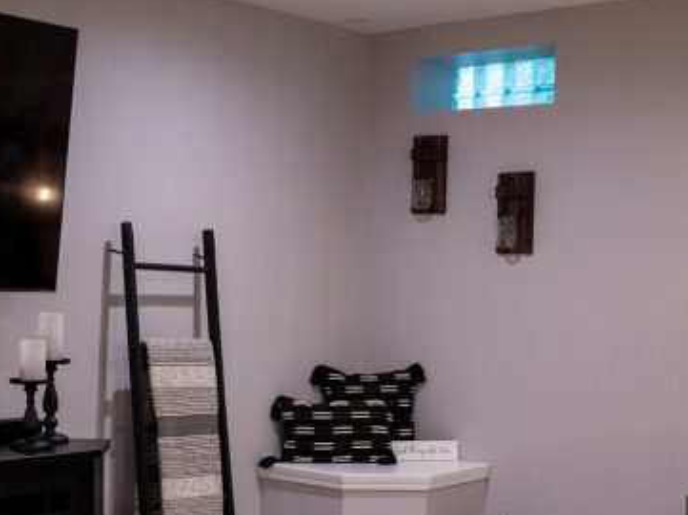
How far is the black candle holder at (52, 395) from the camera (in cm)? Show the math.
Edge pixels: (57, 354), (54, 446)
Actual size: about 30.6 cm
Apparent size = sqrt((57 - 54)^2 + (446 - 354)^2) = 92 px
Focal length: about 1280 px
Distance = focal length * actual size / apparent size = 1280 * 30.6 / 92 = 425.7 cm
